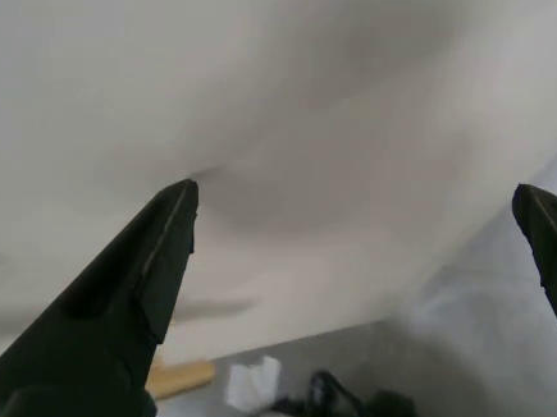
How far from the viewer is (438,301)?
0.68 meters

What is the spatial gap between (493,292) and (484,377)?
0.13 meters

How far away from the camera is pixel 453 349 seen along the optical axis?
0.65 m

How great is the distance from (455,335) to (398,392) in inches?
5.32

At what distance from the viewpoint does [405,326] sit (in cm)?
69.7

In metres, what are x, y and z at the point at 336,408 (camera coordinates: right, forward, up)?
(0.072, 0.520, -0.248)

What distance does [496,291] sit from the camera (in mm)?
629

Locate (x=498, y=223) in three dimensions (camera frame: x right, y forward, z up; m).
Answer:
(0.353, 0.644, -0.024)

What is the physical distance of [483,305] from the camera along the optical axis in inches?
25.05

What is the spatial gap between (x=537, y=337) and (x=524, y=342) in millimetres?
20

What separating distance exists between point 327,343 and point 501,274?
12.94 inches

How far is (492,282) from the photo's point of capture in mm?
635

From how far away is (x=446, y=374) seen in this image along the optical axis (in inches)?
25.55

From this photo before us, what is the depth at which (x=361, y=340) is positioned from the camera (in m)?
0.74

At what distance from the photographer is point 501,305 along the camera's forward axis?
24.50 inches

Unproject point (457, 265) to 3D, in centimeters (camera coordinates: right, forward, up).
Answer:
(29.4, 66.6, -9.4)
